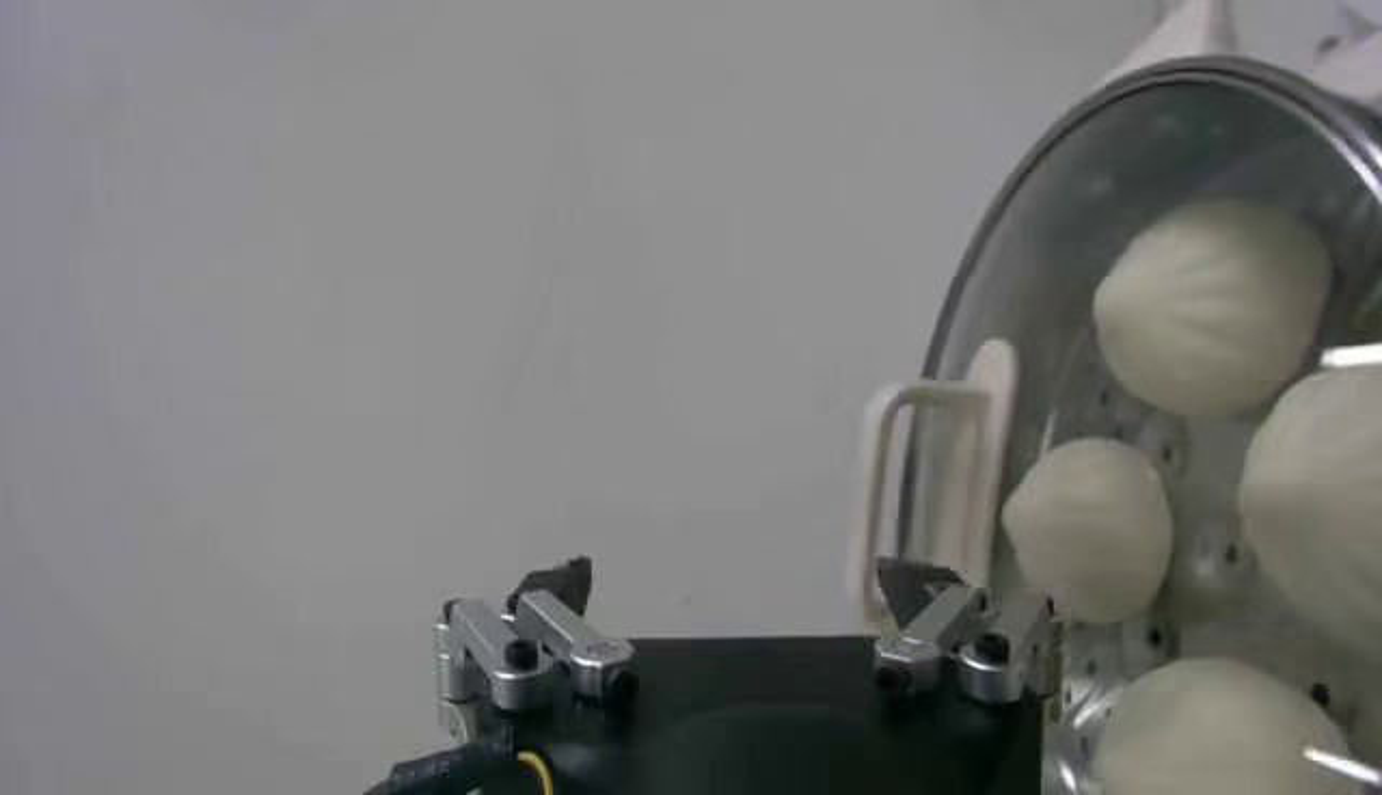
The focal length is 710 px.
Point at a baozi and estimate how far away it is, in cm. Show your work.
Position in the image: (1212, 290)
Edges: (1174, 410), (1239, 204)
Span in pixels = sqrt((1239 - 1174)^2 + (410 - 204)^2) = 216 px
Actual span: about 7.3 cm
Depth = focal length * actual span / span in pixels = 710 * 7.3 / 216 = 24.0 cm
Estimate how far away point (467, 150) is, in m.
0.553
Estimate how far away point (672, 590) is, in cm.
53.2
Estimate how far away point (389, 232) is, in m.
0.548
